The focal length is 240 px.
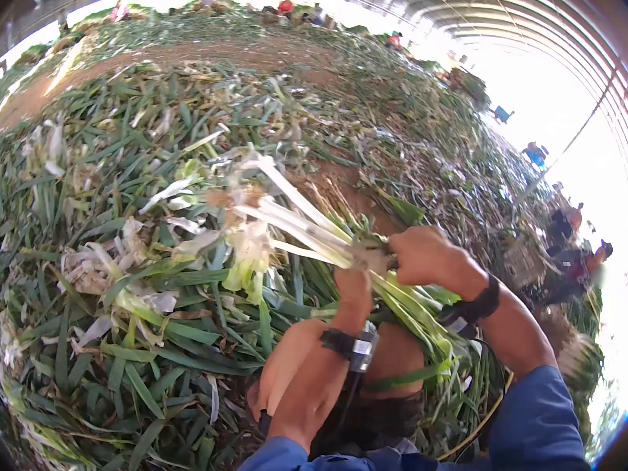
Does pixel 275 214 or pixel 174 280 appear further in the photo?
pixel 174 280

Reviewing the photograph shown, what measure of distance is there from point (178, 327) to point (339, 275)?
472 mm

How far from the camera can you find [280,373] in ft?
1.311

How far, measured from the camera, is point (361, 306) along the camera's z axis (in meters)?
0.410

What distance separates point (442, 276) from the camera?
0.293m

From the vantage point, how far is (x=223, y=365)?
662 mm

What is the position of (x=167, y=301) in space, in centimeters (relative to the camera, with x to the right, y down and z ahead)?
(-40.1, 18.3, 56.0)

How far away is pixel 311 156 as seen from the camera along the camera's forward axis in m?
1.442

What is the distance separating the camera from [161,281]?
57.2 cm

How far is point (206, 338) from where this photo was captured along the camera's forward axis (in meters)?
0.613

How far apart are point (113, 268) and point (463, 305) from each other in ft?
2.609

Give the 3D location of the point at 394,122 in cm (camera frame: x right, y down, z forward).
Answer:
(86.8, -120.0, 226.2)

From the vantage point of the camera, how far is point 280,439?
24.5 centimetres

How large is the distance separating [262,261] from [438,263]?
486 millimetres

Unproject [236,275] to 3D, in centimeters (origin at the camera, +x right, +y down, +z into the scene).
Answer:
(-20.9, 10.9, 62.6)

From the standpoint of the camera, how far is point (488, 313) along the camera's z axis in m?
0.257

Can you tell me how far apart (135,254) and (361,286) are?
595mm

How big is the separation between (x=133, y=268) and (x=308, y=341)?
0.521m

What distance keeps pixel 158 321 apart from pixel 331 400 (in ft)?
1.601
